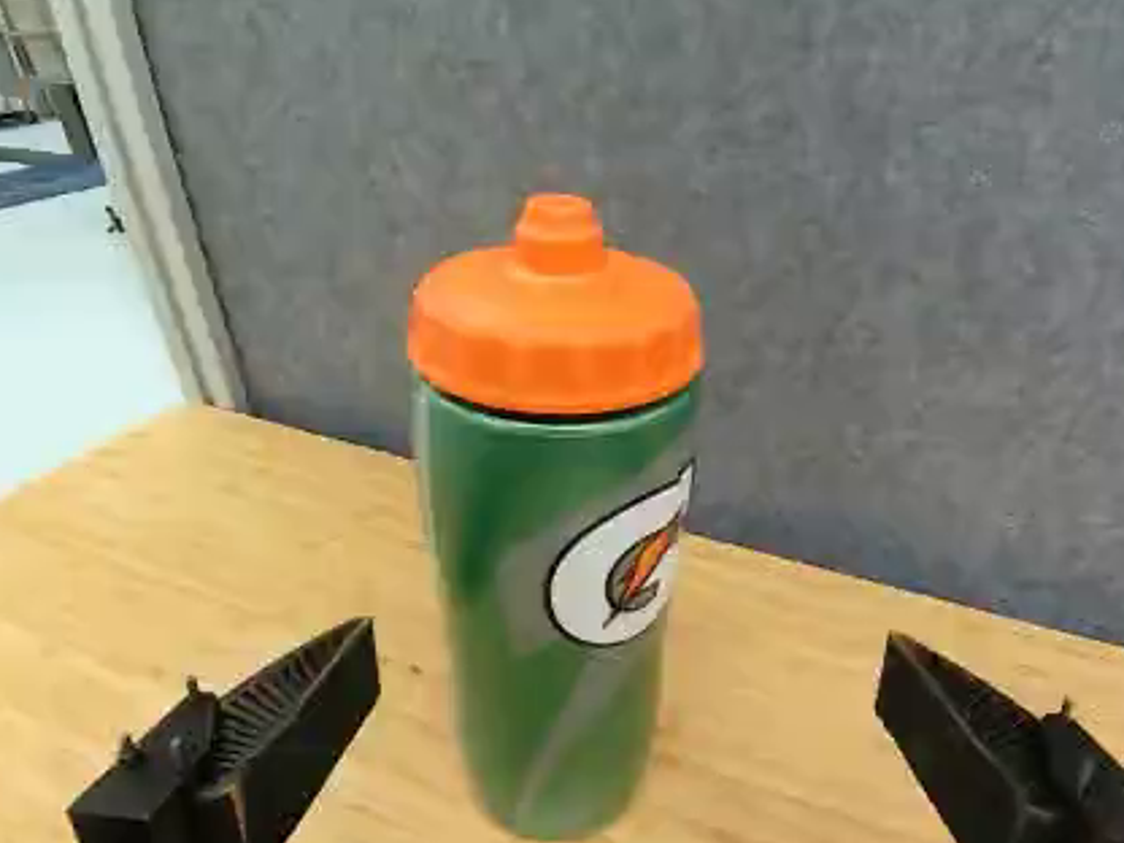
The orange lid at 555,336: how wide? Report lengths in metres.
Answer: ~0.065 metres
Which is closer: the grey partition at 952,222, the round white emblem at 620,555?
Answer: the round white emblem
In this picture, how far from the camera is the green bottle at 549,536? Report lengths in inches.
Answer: ~6.1 inches
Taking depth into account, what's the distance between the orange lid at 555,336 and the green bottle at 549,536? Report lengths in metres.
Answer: ~0.048 metres
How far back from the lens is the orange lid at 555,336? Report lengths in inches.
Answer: ~5.2 inches
